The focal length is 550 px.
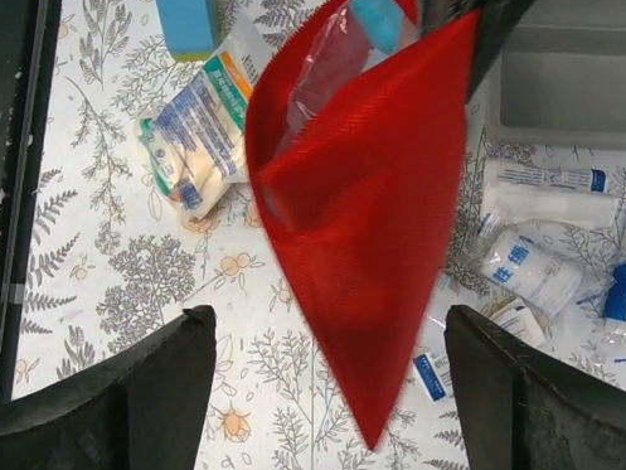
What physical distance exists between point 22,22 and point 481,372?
0.416 meters

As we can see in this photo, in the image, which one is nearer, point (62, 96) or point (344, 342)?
point (344, 342)

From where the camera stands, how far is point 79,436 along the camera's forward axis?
0.240 ft

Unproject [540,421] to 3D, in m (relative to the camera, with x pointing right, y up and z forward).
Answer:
(0.035, -0.028, 0.081)

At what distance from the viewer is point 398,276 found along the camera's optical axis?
0.145 metres

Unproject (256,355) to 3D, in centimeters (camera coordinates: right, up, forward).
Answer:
(-3.7, -8.0, 35.8)

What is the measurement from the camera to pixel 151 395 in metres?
0.099

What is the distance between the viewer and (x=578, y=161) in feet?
1.178

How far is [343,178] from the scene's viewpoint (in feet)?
0.402

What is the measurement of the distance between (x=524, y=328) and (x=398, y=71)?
0.841 ft

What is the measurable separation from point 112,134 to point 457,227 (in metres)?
0.245

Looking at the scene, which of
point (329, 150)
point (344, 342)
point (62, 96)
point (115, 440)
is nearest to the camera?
point (115, 440)

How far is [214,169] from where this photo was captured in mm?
354

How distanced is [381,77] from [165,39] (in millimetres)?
278

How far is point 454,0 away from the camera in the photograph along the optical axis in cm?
13.0

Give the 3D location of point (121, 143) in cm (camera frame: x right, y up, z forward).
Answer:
(-13.2, 6.3, 38.4)

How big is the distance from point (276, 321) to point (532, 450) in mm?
284

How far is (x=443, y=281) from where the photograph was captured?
1.154 feet

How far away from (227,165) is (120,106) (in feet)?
0.320

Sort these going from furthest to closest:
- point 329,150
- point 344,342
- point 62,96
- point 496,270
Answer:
point 62,96, point 496,270, point 344,342, point 329,150

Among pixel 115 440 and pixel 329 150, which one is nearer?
pixel 115 440

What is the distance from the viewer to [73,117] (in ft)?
1.275
